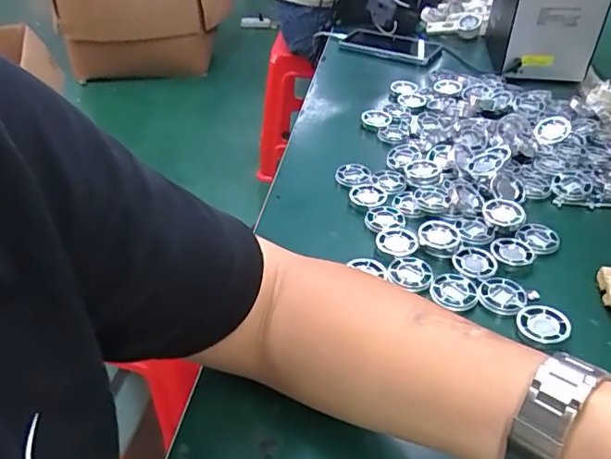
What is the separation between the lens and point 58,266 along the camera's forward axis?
0.758ft

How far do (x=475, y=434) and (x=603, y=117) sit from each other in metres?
0.596

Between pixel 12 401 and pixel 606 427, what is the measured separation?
0.237 m

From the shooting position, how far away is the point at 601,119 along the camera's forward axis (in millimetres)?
684

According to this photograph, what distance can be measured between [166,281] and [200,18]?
2353 mm

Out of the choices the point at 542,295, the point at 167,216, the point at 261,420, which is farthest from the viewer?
the point at 542,295

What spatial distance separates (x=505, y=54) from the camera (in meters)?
0.939

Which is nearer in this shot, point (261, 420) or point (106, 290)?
point (106, 290)

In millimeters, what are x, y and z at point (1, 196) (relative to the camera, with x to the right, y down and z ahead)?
(-121, -13, 209)

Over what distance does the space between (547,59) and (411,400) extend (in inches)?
27.16

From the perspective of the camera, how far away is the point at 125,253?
0.257 m

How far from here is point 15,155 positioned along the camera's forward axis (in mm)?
212

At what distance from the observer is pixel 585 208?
0.558m

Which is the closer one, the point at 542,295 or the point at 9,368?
the point at 9,368

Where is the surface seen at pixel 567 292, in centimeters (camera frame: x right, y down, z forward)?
(22.7, 5.5, 45.6)

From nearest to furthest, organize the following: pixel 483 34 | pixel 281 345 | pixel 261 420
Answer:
pixel 281 345
pixel 261 420
pixel 483 34

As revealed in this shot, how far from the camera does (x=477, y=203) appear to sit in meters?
0.536

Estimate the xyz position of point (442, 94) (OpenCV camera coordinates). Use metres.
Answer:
(0.192, -0.190, 0.741)

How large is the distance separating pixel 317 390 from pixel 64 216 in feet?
0.581

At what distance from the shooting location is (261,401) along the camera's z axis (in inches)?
15.11

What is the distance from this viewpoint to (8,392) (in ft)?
0.709

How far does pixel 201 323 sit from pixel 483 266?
28.4cm
